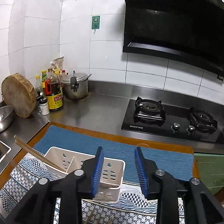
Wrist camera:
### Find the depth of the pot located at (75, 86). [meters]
That's 0.771 meters.

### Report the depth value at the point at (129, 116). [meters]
The camera is 0.763 meters from the point at (129, 116).

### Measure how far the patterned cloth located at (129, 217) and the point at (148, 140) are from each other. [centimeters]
About 36.7 centimeters.

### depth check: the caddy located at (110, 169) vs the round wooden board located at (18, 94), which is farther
My answer is the round wooden board.

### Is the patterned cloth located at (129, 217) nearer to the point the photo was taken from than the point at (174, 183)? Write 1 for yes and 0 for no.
0

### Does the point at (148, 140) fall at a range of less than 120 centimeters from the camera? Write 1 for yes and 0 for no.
1

